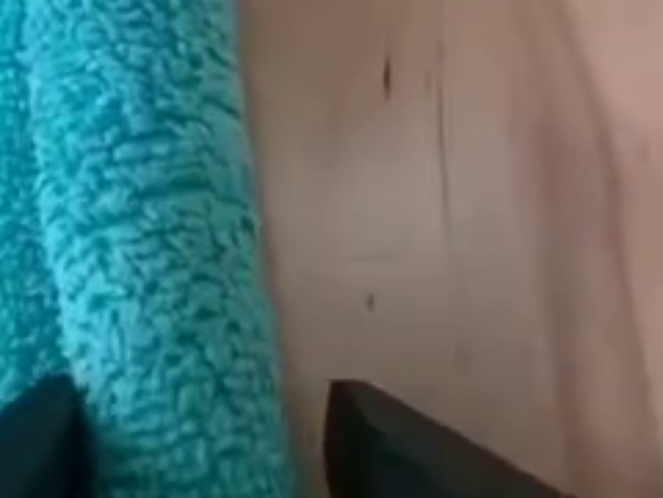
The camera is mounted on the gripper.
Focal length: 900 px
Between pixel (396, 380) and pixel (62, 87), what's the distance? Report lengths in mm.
52 millimeters
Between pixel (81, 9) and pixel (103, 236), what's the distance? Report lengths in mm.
28 millimeters
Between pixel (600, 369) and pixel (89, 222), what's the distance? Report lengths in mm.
59 millimeters
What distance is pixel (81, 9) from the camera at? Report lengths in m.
0.10 meters
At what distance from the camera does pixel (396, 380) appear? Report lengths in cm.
11 centimeters
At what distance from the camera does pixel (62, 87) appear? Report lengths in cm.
10 centimeters
